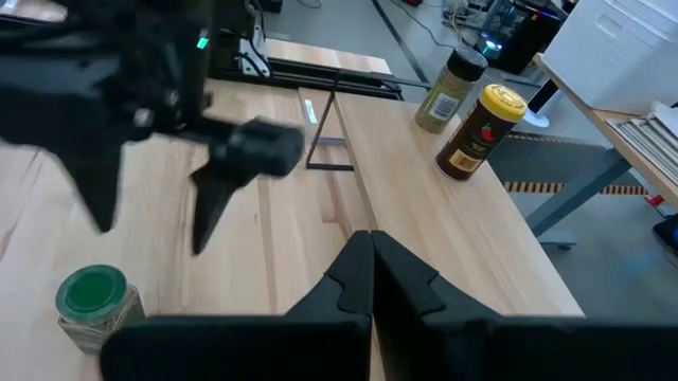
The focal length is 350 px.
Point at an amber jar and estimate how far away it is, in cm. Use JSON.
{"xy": [498, 111], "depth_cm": 35.7}
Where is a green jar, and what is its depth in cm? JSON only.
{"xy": [100, 307], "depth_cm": 25.6}
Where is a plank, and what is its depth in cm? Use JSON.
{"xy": [456, 220], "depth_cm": 37.1}
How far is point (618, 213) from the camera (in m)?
2.313
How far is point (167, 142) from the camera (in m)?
0.517
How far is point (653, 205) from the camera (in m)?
2.513
